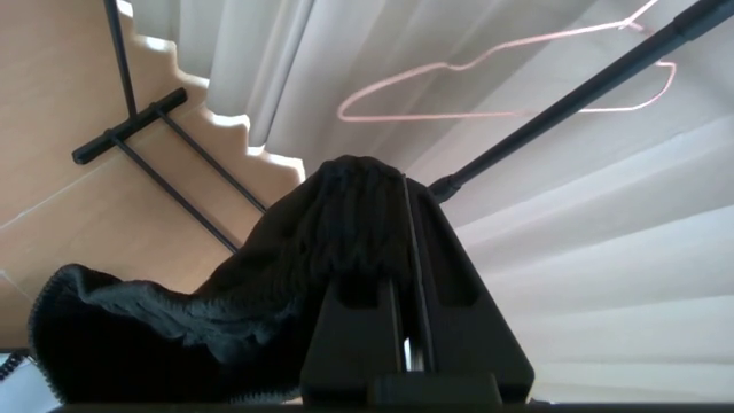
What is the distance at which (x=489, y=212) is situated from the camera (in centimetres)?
90.8

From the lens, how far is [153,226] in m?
1.13

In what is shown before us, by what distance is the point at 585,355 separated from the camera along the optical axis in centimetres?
107.4

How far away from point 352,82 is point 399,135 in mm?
186

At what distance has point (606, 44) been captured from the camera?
548 millimetres

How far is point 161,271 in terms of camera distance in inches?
43.31

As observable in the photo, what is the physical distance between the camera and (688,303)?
749 mm

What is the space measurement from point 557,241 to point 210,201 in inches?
40.20

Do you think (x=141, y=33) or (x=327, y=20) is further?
(x=141, y=33)

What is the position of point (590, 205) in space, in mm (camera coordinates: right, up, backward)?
(449, 1, -743)

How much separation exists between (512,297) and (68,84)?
1.53 meters

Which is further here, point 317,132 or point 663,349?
point 317,132

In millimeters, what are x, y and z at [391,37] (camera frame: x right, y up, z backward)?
(53, 334, -739)

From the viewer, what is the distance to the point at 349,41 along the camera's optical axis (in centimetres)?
83.0

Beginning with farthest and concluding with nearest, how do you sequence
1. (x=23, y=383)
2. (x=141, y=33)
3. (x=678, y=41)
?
(x=141, y=33)
(x=23, y=383)
(x=678, y=41)

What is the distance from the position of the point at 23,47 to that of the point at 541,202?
156.8 centimetres

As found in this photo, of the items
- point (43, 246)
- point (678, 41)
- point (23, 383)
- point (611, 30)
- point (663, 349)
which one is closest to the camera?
point (678, 41)

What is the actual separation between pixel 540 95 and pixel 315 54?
507 millimetres

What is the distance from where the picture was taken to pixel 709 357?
31.72 inches

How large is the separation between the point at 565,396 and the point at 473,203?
33.53 inches

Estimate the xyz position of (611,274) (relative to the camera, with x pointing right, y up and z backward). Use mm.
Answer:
(546, -151, -822)

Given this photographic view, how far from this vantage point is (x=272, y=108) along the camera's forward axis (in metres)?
1.11

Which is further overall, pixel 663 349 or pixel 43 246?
pixel 43 246
